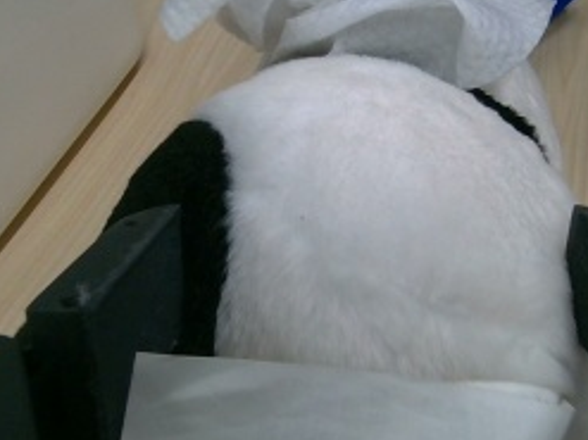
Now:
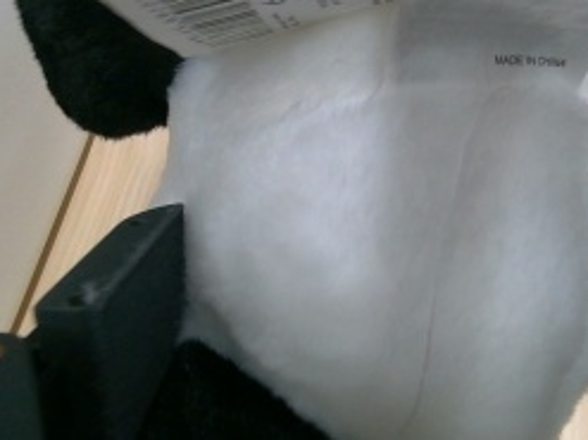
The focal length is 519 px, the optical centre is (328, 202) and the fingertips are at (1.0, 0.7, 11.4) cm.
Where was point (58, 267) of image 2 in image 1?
[76, 175]
